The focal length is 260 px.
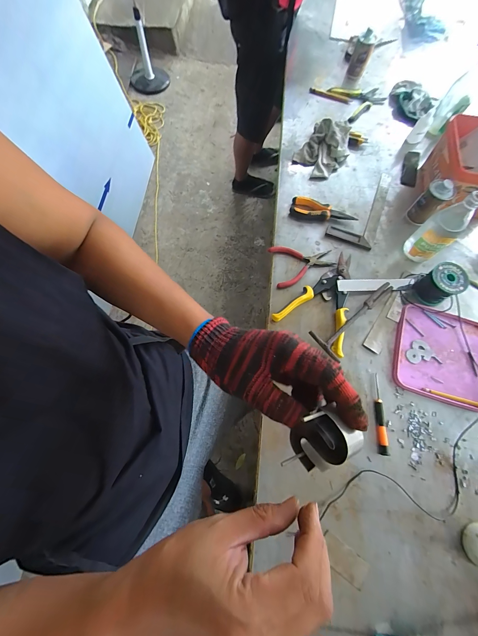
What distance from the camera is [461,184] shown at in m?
0.576

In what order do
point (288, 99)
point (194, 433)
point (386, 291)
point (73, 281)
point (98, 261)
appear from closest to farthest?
point (73, 281)
point (98, 261)
point (194, 433)
point (386, 291)
point (288, 99)

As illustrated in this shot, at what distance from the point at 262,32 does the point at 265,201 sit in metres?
0.838

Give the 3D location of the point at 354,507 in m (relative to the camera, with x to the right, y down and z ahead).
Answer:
(0.197, 0.324, 0.448)

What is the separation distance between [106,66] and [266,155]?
94.3cm

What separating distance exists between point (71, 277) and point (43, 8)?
1.575m

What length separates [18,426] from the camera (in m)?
0.221

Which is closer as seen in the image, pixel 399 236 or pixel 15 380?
pixel 15 380

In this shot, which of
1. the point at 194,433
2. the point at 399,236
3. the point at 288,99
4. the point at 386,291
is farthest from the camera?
the point at 288,99

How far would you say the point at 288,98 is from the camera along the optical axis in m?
0.814

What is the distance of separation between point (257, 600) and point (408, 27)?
5.229 ft

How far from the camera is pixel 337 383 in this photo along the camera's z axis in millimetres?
209

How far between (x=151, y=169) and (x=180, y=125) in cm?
43.7

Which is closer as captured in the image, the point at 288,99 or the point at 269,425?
the point at 269,425

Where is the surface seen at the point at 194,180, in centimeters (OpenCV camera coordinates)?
(-28.2, -86.3, 165.3)

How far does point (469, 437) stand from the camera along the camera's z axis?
0.486m

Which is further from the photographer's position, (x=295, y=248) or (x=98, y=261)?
(x=295, y=248)

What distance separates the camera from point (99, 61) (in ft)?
4.014

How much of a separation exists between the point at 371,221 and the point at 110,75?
1482 mm

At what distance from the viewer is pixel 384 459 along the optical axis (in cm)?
47.3

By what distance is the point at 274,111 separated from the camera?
4.103ft

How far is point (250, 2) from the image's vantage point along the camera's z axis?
750mm

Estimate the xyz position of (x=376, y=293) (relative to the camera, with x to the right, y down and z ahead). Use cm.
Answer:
(29.3, -5.2, 56.1)
